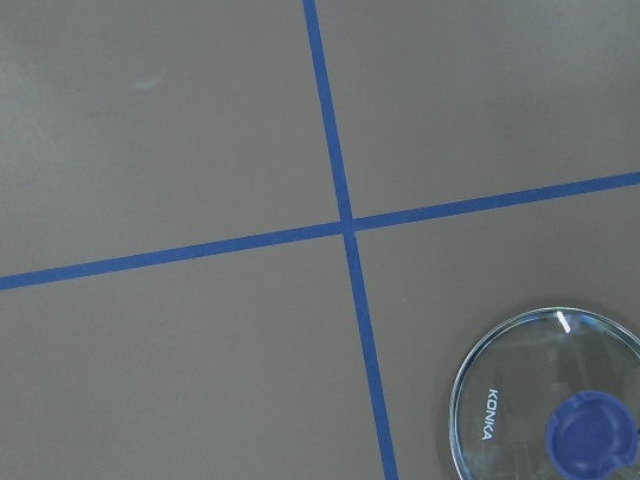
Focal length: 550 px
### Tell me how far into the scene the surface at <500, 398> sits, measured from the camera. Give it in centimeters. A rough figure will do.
42 centimeters, roughly.

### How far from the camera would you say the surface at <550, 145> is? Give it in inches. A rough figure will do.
17 inches from the camera.

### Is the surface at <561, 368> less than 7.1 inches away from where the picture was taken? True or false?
false

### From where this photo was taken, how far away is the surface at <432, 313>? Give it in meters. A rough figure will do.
Around 0.43 meters.

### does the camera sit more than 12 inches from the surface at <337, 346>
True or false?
true

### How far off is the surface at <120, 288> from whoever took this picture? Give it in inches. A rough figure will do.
It's 17 inches away.

